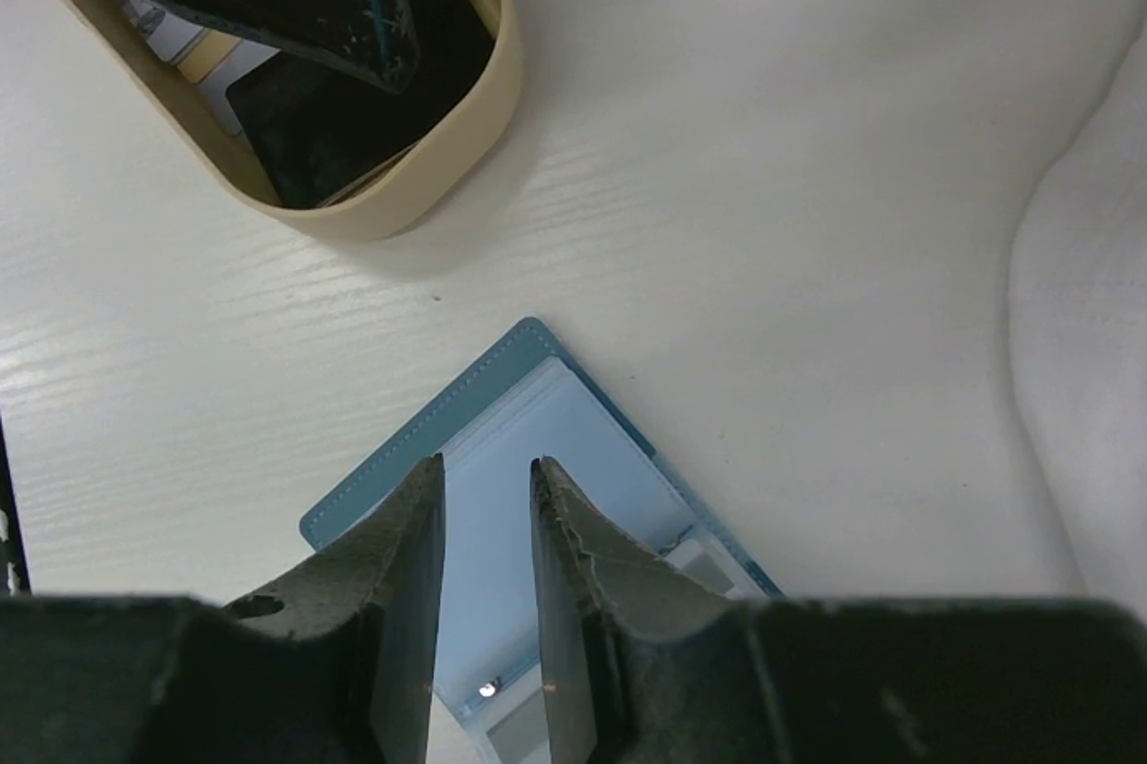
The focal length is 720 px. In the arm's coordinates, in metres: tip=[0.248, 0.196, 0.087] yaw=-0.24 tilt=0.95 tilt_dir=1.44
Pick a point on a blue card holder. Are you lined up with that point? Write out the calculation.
Blue card holder: pixel (525, 420)
Where the gripper would land if lowered vertically: (526, 456)
Gap right in the picture ≈ 0.000 m
Gap up in the picture ≈ 0.011 m
Picture right, in the arm's axes = (cos(yaw), sin(yaw)) = (cos(-0.24), sin(-0.24)) = (0.971, -0.238)
Picture up, in the arm's axes = (-sin(yaw), cos(yaw)) = (0.238, 0.971)
Move = gap right * picture right + gap up * picture up = 0.000 * (0.971, -0.238) + 0.011 * (0.238, 0.971) = (0.003, 0.011) m
New position = tip + move = (0.248, 0.196) + (0.003, 0.011) = (0.251, 0.207) m
Length of the move = sqrt(0.003^2 + 0.011^2) = 0.011 m
Lined up (within 0.02 m)? 0.011 < 0.02, so yes
